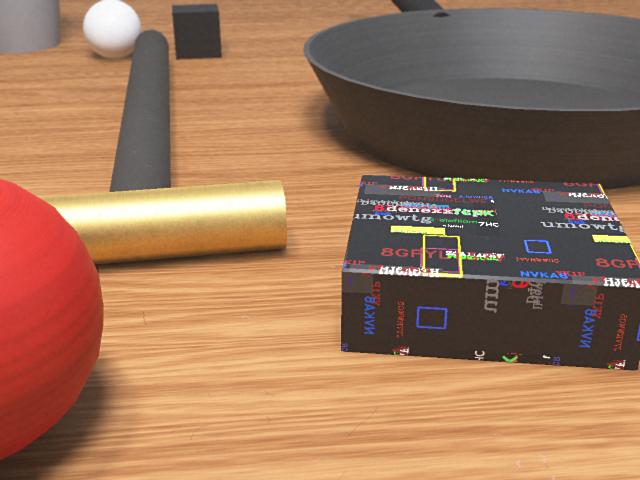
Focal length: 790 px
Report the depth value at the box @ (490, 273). 22.7 centimeters from the camera.
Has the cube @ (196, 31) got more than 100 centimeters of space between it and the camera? No.
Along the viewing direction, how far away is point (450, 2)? 82.2 centimeters, roughly.
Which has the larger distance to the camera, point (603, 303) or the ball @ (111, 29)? That's the ball @ (111, 29).
